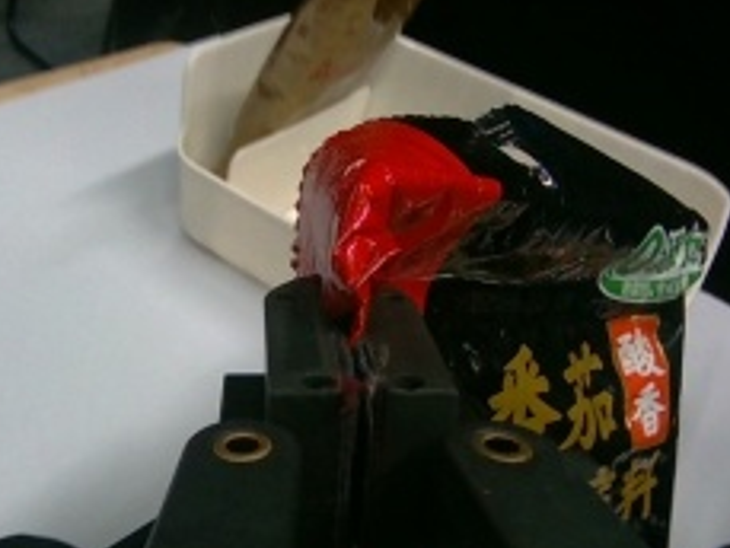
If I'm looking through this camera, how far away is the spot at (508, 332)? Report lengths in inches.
5.8
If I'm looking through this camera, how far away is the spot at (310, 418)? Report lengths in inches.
3.1
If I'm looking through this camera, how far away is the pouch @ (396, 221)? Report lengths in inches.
4.0
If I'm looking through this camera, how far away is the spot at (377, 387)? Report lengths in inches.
3.1
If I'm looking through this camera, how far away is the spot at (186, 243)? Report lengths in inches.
13.9
